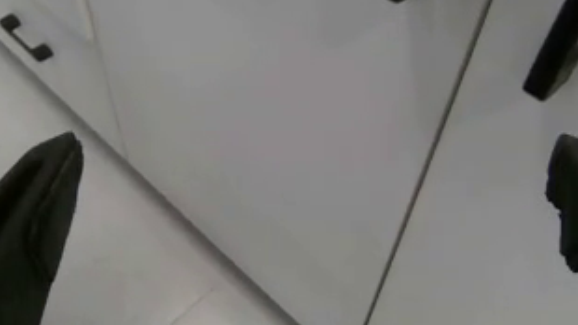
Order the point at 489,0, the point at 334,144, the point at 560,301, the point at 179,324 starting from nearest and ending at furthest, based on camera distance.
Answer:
the point at 489,0 < the point at 560,301 < the point at 334,144 < the point at 179,324

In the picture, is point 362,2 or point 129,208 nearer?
point 362,2

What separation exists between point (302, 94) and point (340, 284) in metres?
0.196

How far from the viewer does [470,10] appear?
267mm

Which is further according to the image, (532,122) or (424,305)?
(424,305)

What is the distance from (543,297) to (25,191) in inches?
12.03

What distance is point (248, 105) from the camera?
0.463 m

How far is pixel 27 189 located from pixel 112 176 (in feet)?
2.707

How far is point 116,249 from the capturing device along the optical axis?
83.3 centimetres

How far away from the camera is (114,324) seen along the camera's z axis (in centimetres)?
77.6

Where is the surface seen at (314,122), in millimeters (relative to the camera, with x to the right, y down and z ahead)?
(16, -26, 408)

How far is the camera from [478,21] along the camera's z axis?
26.7 cm

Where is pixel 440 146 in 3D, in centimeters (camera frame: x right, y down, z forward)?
(8.1, -0.8, 32.8)

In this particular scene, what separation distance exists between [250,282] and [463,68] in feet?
1.862

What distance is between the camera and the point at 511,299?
358 millimetres

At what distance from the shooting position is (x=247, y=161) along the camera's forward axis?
20.60 inches

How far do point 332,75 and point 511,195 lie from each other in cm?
12.3

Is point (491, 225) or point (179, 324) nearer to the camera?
point (491, 225)

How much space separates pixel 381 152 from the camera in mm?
372

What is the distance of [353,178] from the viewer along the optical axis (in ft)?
1.349

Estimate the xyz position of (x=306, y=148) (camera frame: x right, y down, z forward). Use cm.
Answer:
(1.2, -0.9, 43.5)

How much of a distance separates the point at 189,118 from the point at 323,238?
170 mm

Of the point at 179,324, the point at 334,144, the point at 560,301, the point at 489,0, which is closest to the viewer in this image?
the point at 489,0
